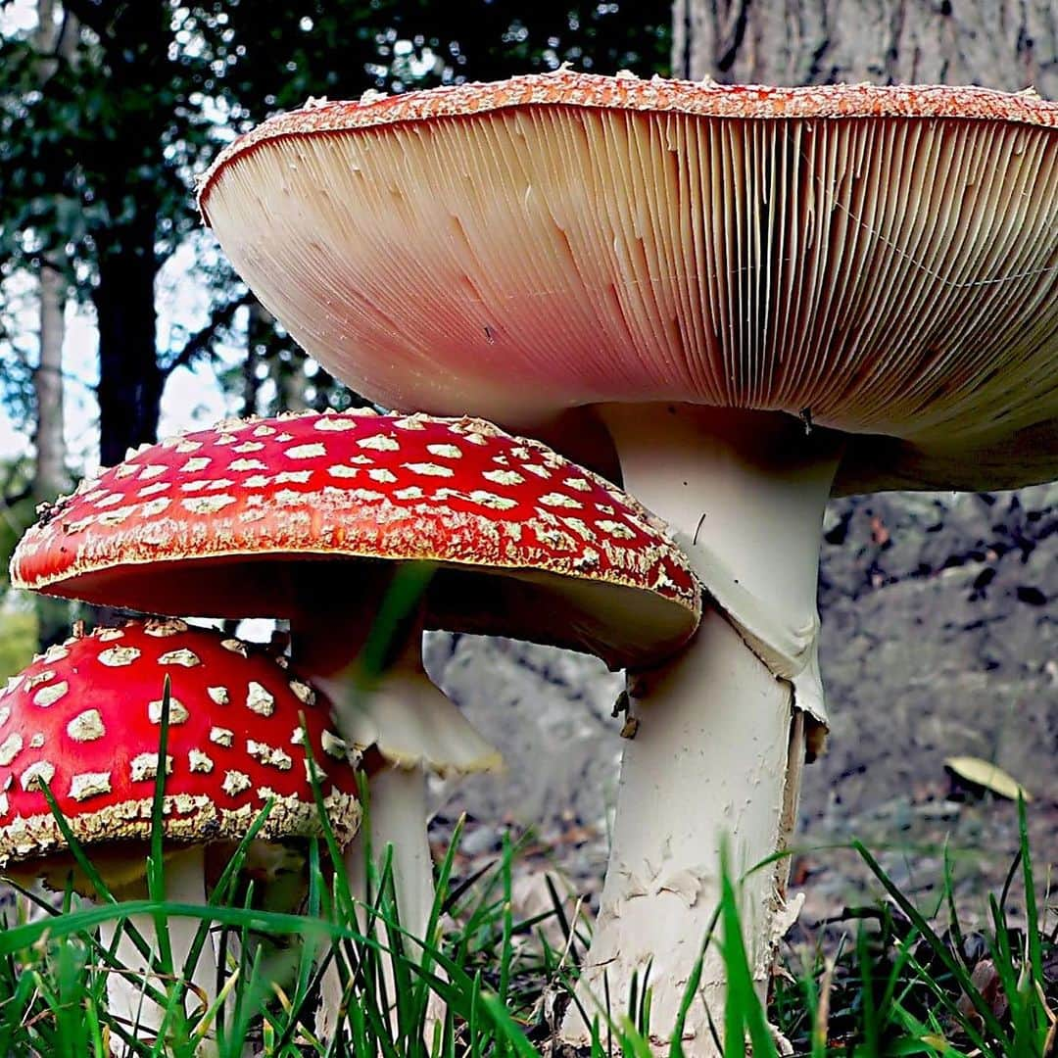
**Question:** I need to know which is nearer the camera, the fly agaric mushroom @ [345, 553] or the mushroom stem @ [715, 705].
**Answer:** fly agaric mushroom

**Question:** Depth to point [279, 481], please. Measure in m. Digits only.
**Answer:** 0.249

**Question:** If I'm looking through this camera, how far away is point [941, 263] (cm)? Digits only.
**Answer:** 26.0

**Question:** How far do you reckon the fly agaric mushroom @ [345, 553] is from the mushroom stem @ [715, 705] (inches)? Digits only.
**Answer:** 3.2

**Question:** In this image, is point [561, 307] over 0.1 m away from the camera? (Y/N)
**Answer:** Y

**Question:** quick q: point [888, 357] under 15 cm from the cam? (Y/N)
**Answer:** N

